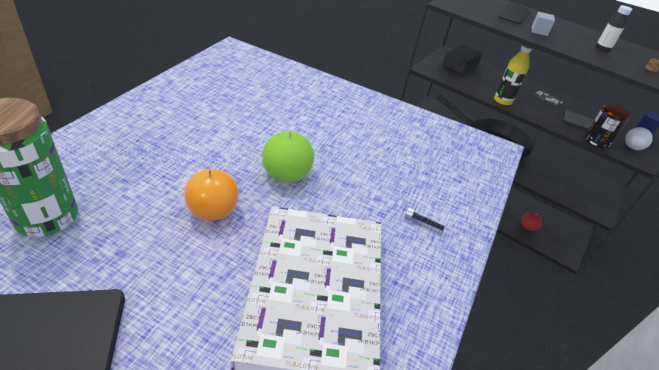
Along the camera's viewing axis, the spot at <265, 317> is 46.0 centimeters out.
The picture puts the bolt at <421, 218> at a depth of 61.3 centimeters.
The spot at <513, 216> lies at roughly 172.6 centimeters from the camera.
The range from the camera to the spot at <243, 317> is 45.7 centimeters.
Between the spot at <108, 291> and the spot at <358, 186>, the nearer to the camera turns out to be the spot at <108, 291>.
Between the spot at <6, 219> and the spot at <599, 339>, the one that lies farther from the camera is the spot at <599, 339>.
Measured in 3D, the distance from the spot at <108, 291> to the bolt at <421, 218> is 39.0 centimeters.
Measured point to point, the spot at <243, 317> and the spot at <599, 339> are 134.8 centimeters apart.
